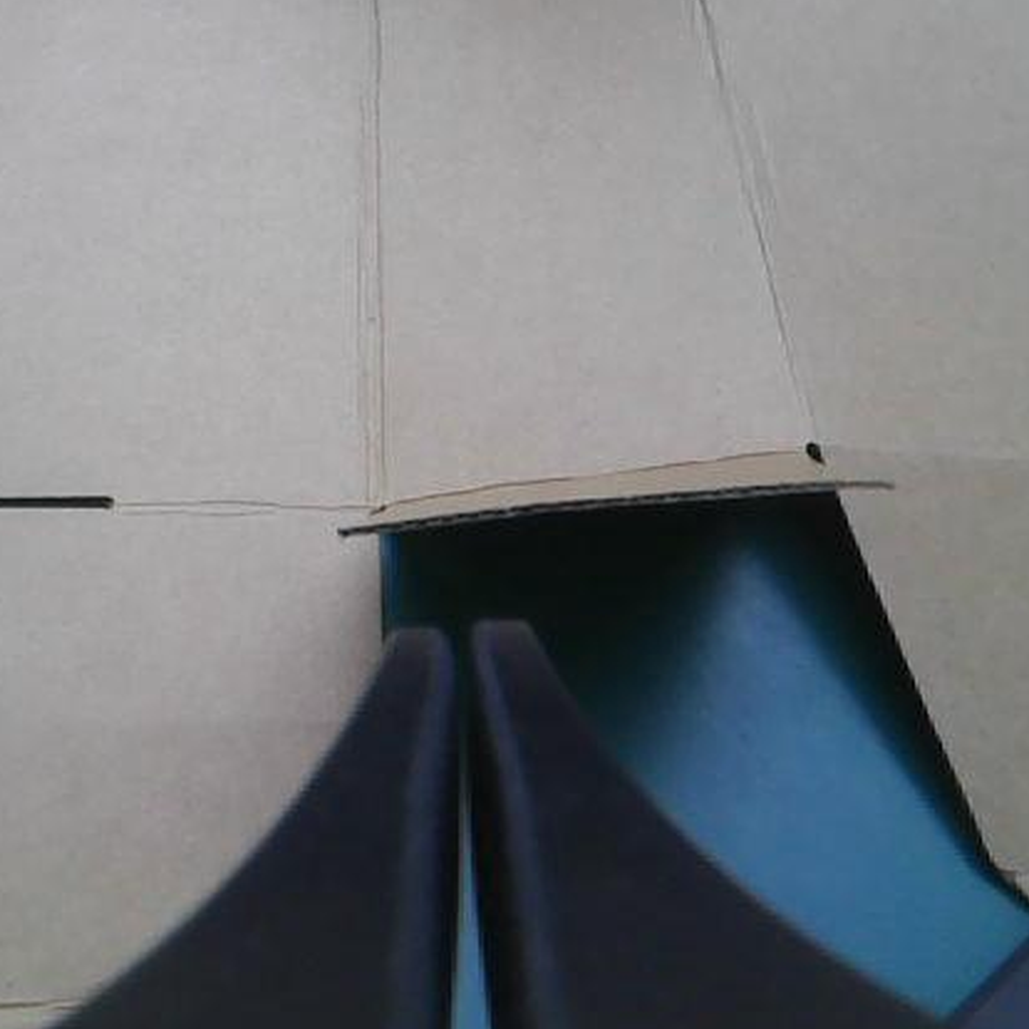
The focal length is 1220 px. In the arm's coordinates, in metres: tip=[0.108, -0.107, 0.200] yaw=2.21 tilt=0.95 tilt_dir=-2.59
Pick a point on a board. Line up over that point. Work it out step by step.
Board: at (63, 234)
Spot straight below the gripper: (381, 955)
Error right in the image ≈ -0.082 m
Error up in the image ≈ 0.169 m
Image right, in the arm's axes = (cos(yaw), sin(yaw)) = (cos(2.21), sin(2.21)) = (-0.597, 0.803)
Image up, in the arm's axes = (-sin(yaw), cos(yaw)) = (-0.803, -0.597)
Move = error right × image right + error up × image up = -0.082 × (-0.597, 0.803) + 0.169 × (-0.803, -0.597) = (-0.087, -0.167) m
Target = tip + move = (0.108, -0.107) + (-0.087, -0.167) = (0.021, -0.274) m
Length of the move = √((-0.087)² + (-0.167)²) = 0.188 m
Lined up before moving (within 0.02 m)? 0.188 ≥ 0.02, so no
